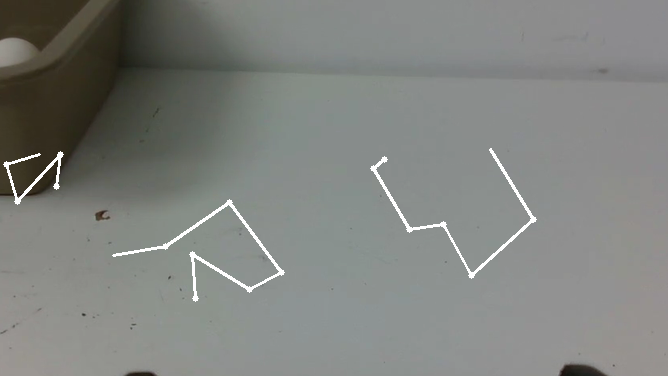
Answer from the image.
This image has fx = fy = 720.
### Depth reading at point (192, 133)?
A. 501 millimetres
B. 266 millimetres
A. 501 millimetres

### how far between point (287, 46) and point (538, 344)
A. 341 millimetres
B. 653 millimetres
A. 341 millimetres

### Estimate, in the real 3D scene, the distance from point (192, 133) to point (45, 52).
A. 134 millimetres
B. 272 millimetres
A. 134 millimetres

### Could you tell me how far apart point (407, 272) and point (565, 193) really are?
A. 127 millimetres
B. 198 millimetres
A. 127 millimetres

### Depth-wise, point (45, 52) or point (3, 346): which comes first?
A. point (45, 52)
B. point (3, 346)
B. point (3, 346)

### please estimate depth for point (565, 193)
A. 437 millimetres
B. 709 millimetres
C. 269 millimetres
A. 437 millimetres

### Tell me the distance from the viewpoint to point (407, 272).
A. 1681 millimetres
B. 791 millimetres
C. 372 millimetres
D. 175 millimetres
C. 372 millimetres

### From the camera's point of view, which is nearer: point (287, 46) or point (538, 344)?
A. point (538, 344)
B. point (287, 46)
A. point (538, 344)

